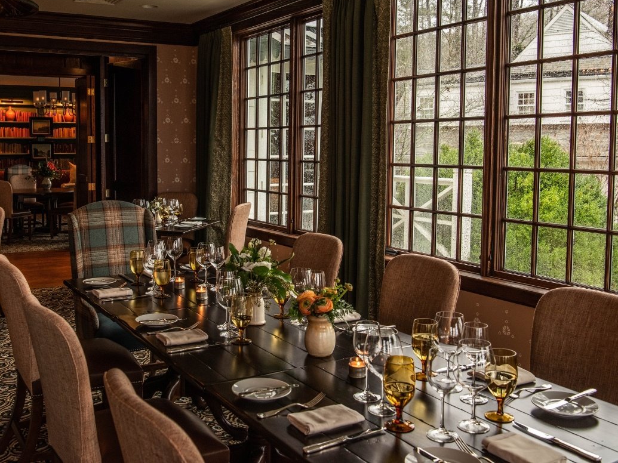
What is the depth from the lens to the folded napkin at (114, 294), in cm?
305.5
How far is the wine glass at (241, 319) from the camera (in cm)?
226.8
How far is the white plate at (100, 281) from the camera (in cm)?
335.0
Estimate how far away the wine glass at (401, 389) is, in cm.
162.3
